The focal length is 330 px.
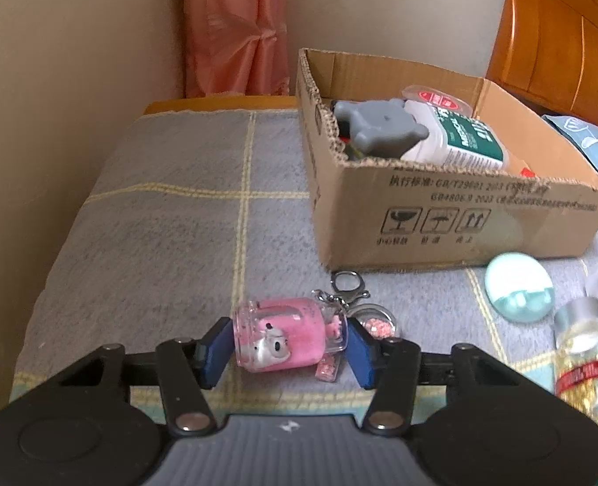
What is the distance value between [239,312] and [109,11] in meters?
0.428

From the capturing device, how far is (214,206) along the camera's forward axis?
0.229 meters

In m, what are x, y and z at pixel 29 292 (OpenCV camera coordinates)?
(-0.240, 0.043, 0.217)

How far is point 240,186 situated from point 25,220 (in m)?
0.199

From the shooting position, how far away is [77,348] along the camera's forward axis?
0.463 ft

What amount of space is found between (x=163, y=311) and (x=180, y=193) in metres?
0.101

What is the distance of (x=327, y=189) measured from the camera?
0.545ft

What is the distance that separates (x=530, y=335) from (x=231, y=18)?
0.716 m

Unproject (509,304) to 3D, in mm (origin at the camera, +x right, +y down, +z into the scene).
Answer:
(133, 38, 174)

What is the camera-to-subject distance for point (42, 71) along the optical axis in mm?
204

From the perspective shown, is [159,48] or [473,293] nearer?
[473,293]

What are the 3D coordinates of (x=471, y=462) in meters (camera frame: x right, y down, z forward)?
(0.030, 0.037, 0.041)

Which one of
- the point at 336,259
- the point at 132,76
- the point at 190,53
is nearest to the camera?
the point at 336,259

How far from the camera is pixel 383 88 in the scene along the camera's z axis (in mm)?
351

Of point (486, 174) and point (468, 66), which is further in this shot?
point (468, 66)

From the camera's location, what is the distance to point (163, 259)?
0.192m

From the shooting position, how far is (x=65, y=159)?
0.891ft

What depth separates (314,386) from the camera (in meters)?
0.149

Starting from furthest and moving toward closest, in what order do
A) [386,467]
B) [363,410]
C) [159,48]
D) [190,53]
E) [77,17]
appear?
1. [190,53]
2. [159,48]
3. [77,17]
4. [363,410]
5. [386,467]

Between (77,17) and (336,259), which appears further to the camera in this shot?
(77,17)

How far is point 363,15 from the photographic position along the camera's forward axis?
2.704ft

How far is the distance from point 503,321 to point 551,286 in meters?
0.046

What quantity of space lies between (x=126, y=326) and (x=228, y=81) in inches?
25.33
